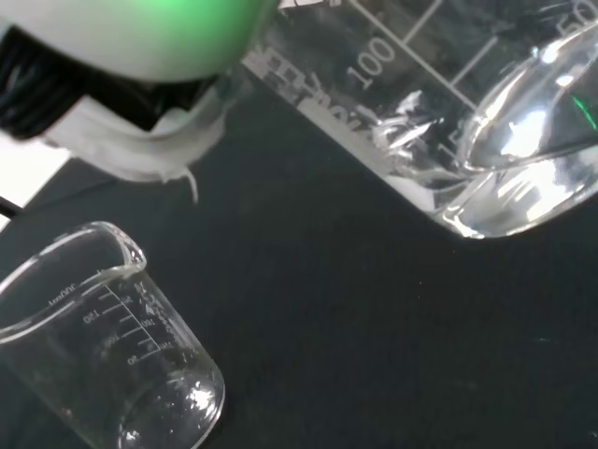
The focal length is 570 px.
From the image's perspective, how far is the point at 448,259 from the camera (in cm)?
29.0

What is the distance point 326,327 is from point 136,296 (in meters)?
0.10

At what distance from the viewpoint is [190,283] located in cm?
37.3

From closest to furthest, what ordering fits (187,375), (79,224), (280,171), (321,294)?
(187,375)
(321,294)
(280,171)
(79,224)

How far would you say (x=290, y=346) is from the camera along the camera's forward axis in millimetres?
287

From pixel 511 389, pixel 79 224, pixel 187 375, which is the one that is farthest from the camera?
pixel 79 224

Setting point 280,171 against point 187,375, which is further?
point 280,171

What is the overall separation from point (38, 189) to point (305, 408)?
21.25 inches

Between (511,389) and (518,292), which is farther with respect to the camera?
(518,292)

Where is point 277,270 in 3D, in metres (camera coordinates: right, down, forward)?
(-0.015, 0.028, 0.345)

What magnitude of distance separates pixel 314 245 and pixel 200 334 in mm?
86

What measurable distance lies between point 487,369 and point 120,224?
1.180 feet

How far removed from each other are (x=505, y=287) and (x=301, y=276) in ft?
0.38

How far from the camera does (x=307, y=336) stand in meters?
0.29

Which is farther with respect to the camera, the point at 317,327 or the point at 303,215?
the point at 303,215

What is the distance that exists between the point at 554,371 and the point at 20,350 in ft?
0.66

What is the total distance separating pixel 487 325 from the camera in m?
0.25

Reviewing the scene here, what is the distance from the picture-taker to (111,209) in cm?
53.5

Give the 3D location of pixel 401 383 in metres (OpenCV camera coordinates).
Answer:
(0.042, 0.067, 0.242)

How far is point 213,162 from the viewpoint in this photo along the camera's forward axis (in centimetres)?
52.3

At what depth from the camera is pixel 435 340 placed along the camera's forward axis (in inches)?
9.93

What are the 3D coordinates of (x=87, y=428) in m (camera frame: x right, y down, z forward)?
(-0.096, 0.091, 0.258)

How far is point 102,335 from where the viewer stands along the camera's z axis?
0.24m
